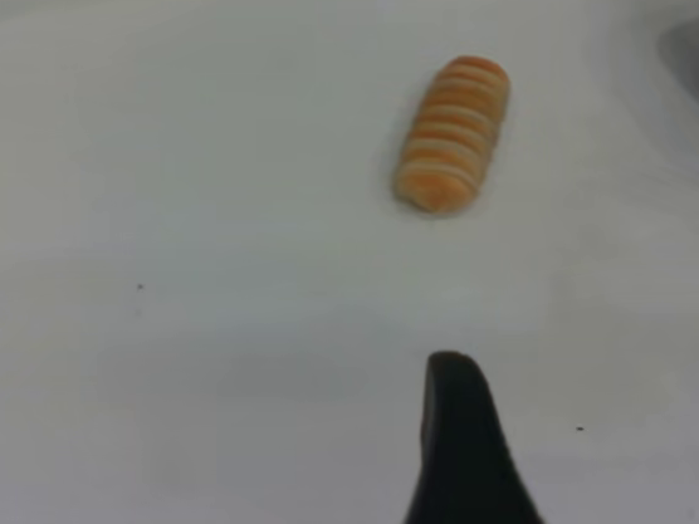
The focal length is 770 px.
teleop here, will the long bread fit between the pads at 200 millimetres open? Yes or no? yes
